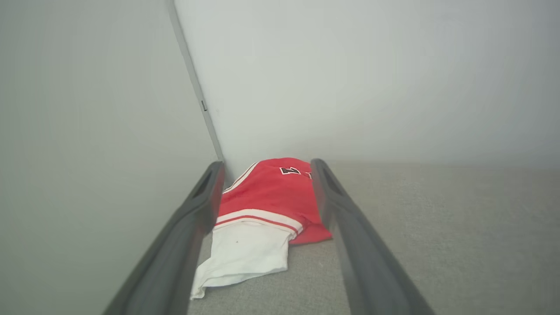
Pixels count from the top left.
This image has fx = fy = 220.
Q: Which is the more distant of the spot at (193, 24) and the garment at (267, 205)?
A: spot at (193, 24)
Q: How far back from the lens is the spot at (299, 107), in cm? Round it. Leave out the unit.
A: 63
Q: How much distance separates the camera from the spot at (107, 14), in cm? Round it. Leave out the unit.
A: 44
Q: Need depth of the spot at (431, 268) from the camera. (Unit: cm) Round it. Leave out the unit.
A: 22
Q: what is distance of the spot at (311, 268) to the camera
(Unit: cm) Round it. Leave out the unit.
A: 25
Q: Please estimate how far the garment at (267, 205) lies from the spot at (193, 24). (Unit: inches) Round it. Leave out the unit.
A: 23
